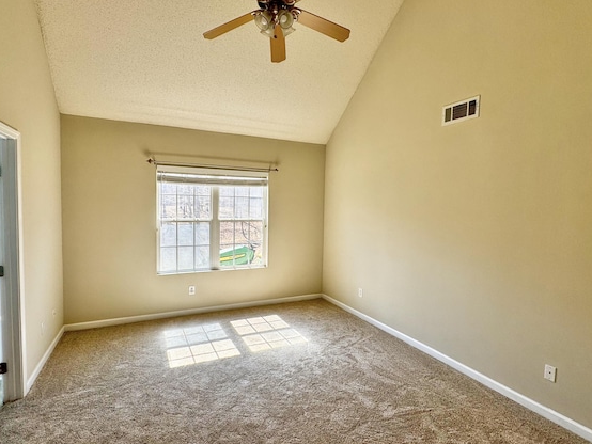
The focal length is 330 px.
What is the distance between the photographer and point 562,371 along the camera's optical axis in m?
2.28

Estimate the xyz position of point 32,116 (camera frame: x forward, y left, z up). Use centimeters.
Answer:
(277, 219, 87)

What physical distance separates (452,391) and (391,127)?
8.94ft

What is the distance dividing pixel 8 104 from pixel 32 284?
1.44m

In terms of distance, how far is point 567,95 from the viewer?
7.22ft

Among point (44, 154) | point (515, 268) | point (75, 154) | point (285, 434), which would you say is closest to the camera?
point (285, 434)

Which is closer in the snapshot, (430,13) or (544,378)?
(544,378)

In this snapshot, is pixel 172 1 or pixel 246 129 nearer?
pixel 172 1

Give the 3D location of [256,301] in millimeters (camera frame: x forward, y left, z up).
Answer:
(4923, 578, -1186)

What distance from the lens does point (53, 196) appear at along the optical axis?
347 cm

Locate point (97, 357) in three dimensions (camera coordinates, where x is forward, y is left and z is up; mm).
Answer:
(3267, 1939, -1323)

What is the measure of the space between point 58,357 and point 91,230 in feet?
4.61

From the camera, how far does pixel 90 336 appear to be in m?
3.75

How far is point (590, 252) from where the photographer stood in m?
2.11

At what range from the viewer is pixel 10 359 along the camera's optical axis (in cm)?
249

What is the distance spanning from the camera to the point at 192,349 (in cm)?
347

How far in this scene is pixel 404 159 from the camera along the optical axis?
3607 mm

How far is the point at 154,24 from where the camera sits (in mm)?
3054

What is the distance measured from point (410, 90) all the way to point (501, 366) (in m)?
2.76

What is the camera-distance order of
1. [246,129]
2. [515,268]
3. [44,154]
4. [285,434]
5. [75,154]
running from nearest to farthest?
[285,434]
[515,268]
[44,154]
[75,154]
[246,129]

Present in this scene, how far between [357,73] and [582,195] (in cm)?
283

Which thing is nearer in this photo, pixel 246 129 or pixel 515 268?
pixel 515 268

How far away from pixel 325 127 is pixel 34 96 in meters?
3.35
